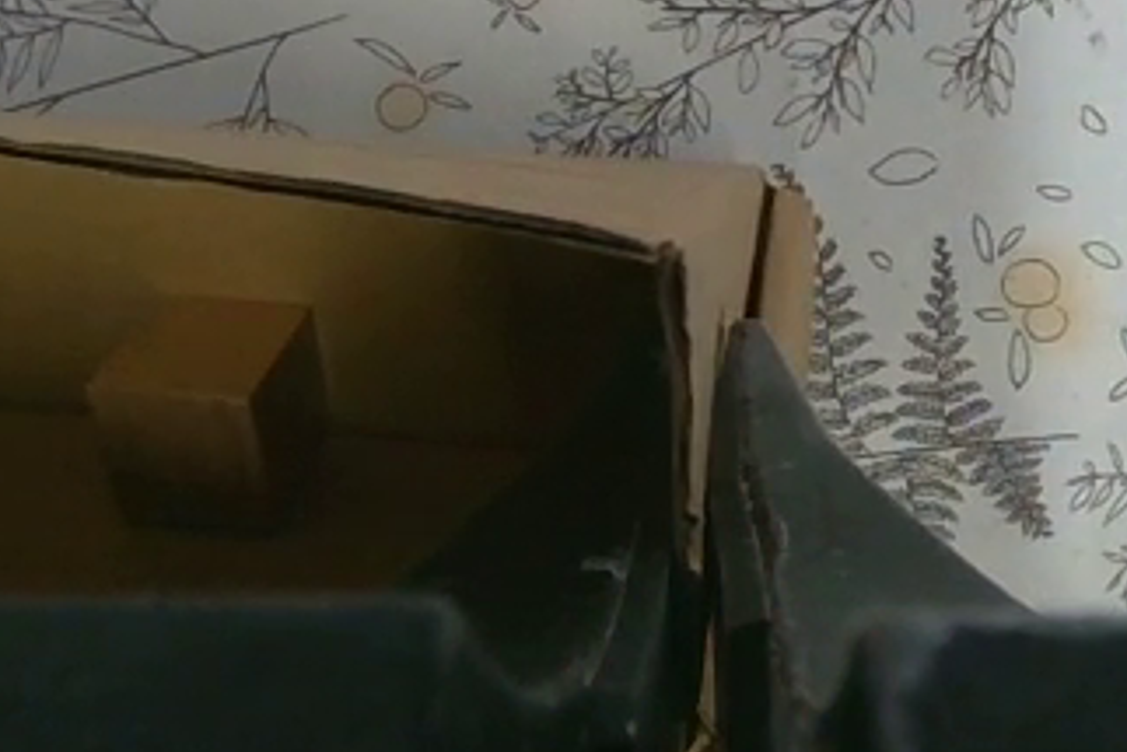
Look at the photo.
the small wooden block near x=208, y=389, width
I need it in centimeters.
About 3.3 centimeters.
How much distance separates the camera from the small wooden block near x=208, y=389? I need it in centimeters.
About 21.4 centimeters.
